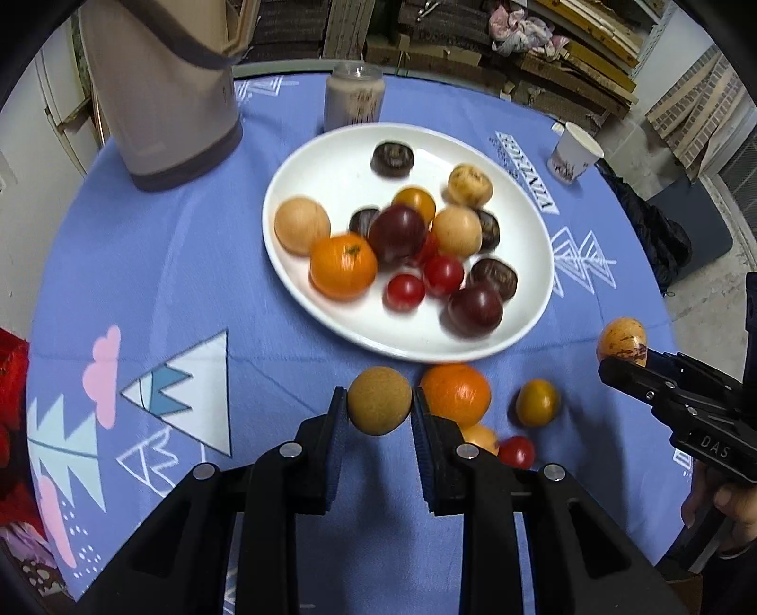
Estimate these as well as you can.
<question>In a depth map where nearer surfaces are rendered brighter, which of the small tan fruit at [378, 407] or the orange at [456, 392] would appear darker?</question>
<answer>the orange</answer>
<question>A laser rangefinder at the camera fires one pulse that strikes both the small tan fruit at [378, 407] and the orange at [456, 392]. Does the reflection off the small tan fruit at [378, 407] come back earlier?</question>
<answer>yes</answer>
